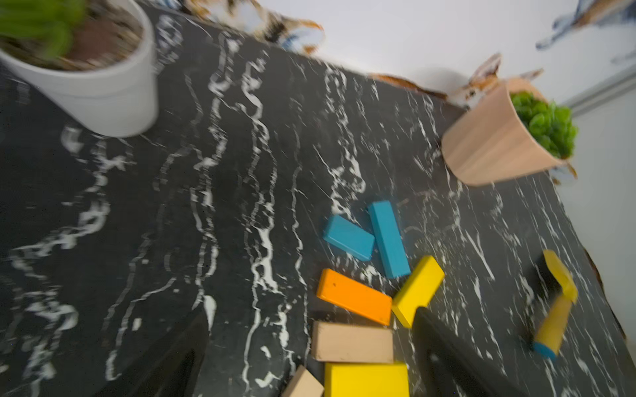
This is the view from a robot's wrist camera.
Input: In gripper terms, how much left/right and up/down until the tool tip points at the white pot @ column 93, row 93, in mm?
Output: Left by 155 millimeters, then up by 76 millimeters.
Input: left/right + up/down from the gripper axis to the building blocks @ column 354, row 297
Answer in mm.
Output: Right by 46 millimeters, then down by 118 millimeters.
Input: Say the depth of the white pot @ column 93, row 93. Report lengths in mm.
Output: 158 millimeters.
